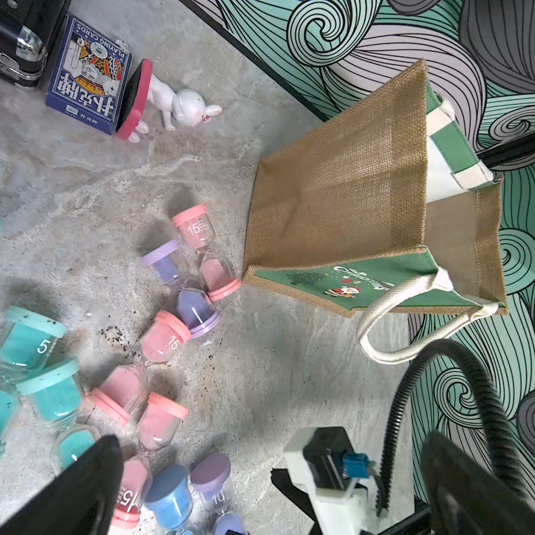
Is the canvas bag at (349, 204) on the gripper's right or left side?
Right.
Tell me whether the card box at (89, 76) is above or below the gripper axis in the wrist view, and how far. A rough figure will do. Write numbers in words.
Up: twelve centimetres.
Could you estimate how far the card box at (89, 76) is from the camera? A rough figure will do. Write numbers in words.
Thirty centimetres.
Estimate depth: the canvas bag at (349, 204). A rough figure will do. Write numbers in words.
Thirty centimetres.
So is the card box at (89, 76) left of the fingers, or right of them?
Left.
